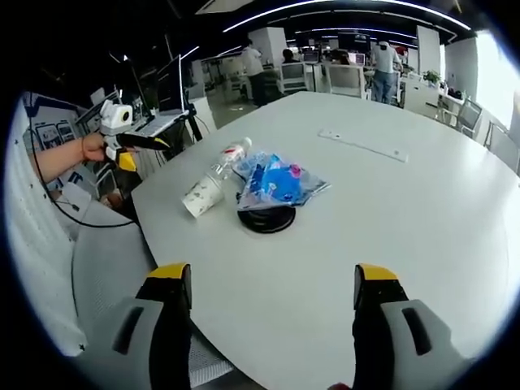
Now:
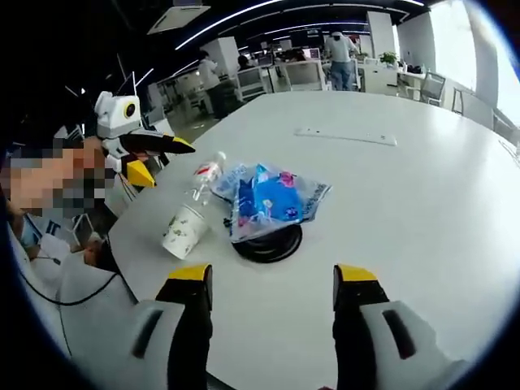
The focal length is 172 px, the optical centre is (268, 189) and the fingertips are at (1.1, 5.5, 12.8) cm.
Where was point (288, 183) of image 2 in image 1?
[295, 174]
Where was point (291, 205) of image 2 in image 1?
[289, 191]
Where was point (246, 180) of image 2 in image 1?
[262, 165]
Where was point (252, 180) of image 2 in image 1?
[265, 166]
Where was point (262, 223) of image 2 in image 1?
[261, 198]
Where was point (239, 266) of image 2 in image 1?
[239, 230]
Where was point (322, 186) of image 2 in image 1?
[322, 182]
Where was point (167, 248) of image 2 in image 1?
[186, 205]
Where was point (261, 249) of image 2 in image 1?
[259, 221]
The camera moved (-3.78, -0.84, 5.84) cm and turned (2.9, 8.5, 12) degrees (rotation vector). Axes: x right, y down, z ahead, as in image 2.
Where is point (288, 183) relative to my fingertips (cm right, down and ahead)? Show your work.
Same point in image 1: (295, 174)
Lens distortion: small
Corrected for the turn = (295, 174) rotated by (-2.9, -8.5, -12) degrees = (267, 180)
Disparity in x = 267 - 288 = -21 px
Pixels from centre = 267 - 268 = -1 px
Depth = (focal length * move right - pixels from centre * move ahead) / disparity = (172 * (-3.78) - (-1) * 5.84) / (-21) = (-650.16 - (-5.84)) / (-21) = -644.32 / (-21) = 30.7 cm
Right of the camera = (x - centre x) * depth / focal length = (288 - 268) * 30.7 / 172 = 3.6 cm
Down from the camera = (y - centre y) * depth / focal length = (183 - 189) * 30.7 / 172 = -1.1 cm
Offset = (right, down, depth) - fingertips = (3.6, -1.1, 30.7) - (1.1, 5.5, 12.8) = (2.5, -6.6, 17.9) cm
Between the fingers? no
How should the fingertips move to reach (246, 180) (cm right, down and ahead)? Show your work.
Same point in image 1: (262, 165)
Lens distortion: small
Corrected for the turn = (262, 165) rotated by (-2.9, -8.5, -12) degrees = (232, 178)
Disparity in x = 232 - 246 = -14 px
Pixels from centre = 232 - 268 = -36 px
Depth = (focal length * move right - pixels from centre * move ahead) / disparity = (172 * (-3.78) - (-36) * 5.84) / (-14) = (-650.16 - (-210.24)) / (-14) = -439.92 / (-14) = 31.4 cm
Right of the camera = (x - centre x) * depth / focal length = (246 - 268) * 31.4 / 172 = -4.0 cm
Down from the camera = (y - centre y) * depth / focal length = (180 - 189) * 31.4 / 172 = -1.6 cm
Offset = (right, down, depth) - fingertips = (-4.0, -1.6, 31.4) - (1.1, 5.5, 12.8) = (-5.1, -7.1, 18.6) cm
Between the fingers? no
